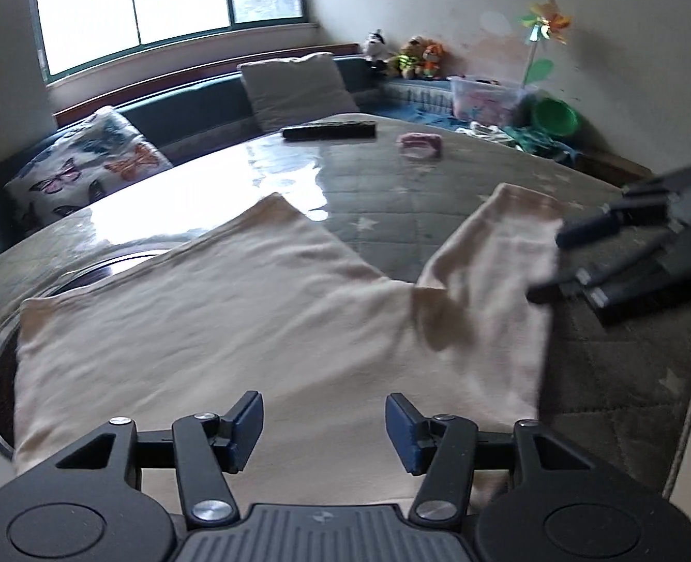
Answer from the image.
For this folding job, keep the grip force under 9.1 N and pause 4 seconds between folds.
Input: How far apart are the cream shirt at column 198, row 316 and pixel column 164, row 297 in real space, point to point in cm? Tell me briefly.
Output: I get 4.6 centimetres.
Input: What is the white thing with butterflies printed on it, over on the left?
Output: A cushion
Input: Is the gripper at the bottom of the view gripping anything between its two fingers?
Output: No, its fingers are apart
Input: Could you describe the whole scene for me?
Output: A cream piece of fabric that looks like a shirt is spread out on a grey quilted surface with a star pattern, with black gripper fingers in front and another black gripper at the right. Behind it is a blue seat with cushions below a bright window. Some stuffed toys, a plastic tub and a colourful pinwheel are in the far corner.
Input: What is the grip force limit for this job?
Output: The grip force must stay under 9.1 N.
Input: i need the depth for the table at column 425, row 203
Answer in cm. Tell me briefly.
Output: I'd estimate 38.1 centimetres.
